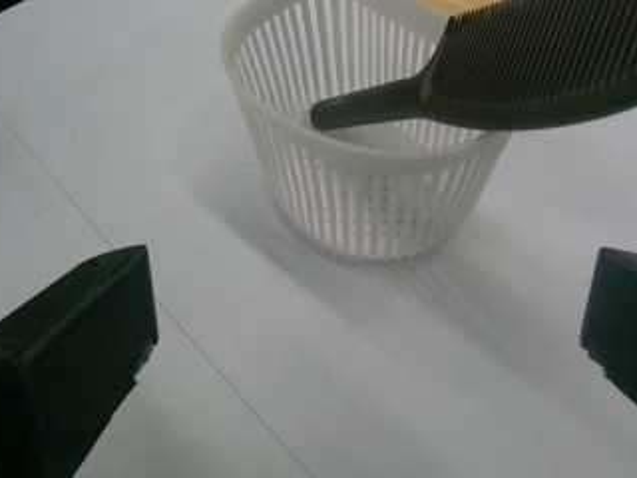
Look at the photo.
In camera coordinates, the black comb seen at column 544, row 64 has a depth of 13.3 cm.
From the viewpoint of this photo, the white slatted plastic basket seen at column 375, row 200 is 17.9 cm away.
Measured point to point, the black comb seen at column 544, row 64 and the surface at column 271, row 413 are 17.7 cm apart.
